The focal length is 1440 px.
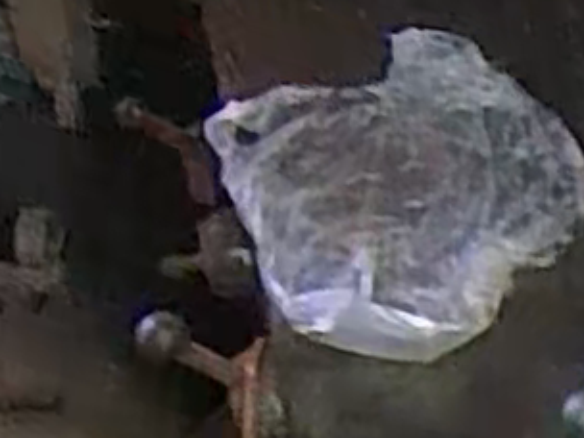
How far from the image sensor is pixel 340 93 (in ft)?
2.94

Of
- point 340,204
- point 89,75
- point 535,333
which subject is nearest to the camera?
point 535,333

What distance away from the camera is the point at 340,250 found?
82.7 cm

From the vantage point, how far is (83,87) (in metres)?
1.12

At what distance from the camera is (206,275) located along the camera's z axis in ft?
3.31

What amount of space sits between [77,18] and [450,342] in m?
0.49

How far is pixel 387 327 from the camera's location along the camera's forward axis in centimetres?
78.4

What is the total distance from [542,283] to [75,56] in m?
0.46

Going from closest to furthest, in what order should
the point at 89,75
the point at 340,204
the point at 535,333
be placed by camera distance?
the point at 535,333
the point at 340,204
the point at 89,75

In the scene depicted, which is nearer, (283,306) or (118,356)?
(283,306)

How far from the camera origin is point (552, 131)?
0.88m

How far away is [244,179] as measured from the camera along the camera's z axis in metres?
0.87

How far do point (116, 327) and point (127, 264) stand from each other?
0.186ft

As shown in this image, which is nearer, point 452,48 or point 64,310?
point 452,48

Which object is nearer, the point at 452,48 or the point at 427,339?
the point at 427,339

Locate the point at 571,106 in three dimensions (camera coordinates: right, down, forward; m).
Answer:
(0.169, -0.068, 0.859)

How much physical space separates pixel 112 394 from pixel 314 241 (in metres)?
0.41

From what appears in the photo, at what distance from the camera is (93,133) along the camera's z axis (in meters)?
1.14

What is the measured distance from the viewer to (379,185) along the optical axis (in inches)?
34.21

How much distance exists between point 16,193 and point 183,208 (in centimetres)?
15.3

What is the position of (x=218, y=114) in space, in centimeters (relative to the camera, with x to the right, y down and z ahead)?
(-4.5, -6.4, 88.7)

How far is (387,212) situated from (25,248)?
43.9 cm

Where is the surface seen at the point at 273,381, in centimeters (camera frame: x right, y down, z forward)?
(-1.1, 10.1, 90.4)
